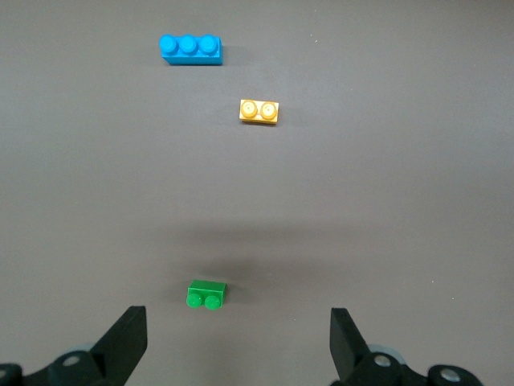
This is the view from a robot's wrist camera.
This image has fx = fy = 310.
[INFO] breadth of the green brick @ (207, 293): 6 centimeters
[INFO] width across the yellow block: 3 centimeters
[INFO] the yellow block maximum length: 6 centimeters
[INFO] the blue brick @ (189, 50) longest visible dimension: 9 centimeters
